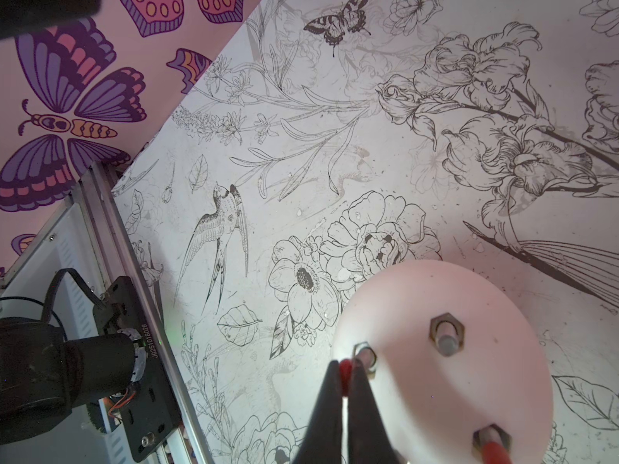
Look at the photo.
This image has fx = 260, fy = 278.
Input: Any idea how wide the hex nut located at (435,325) is? Reply in plain English.
Output: About 0.6 inches.
Input: How far is the red sleeve located at (344,368) to the hex nut located at (435,325)? Reply in plain English.
Output: That's roughly 1.8 inches.
Input: Depth of the hex nut located at (435,325) from the viewer? Reply in plain English.
Output: It's roughly 4.5 inches from the lens.
